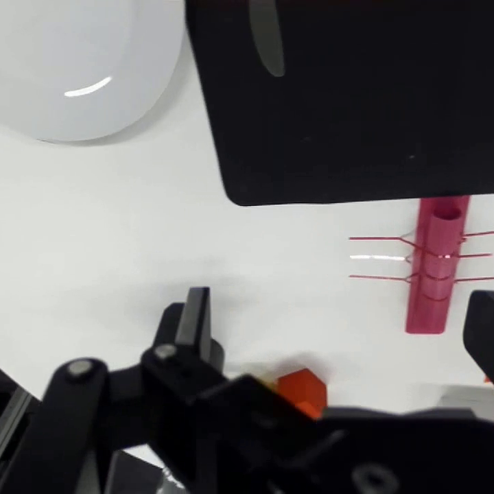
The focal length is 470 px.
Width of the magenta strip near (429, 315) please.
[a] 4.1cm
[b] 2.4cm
a
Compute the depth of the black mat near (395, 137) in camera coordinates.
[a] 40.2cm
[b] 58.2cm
a
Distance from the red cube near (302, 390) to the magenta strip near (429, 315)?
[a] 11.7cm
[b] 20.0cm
b
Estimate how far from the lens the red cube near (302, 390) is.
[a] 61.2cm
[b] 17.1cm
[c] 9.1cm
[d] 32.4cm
a
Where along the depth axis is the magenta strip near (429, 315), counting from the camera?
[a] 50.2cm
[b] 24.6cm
a
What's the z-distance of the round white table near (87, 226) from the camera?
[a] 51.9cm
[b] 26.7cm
a
